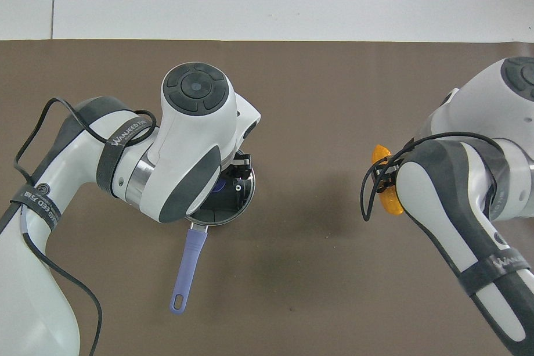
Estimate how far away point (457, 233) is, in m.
0.398
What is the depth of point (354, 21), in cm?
91.1
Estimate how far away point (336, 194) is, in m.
0.857
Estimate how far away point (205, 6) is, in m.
0.914
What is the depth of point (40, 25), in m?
0.905
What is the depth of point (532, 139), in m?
0.418
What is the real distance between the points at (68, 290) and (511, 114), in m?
0.800
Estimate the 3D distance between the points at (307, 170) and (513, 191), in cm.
46.9
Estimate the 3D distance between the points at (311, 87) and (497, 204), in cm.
54.2
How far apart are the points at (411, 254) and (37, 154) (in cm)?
83.6
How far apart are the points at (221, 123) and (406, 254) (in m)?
0.603
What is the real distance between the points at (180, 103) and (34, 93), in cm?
61.9
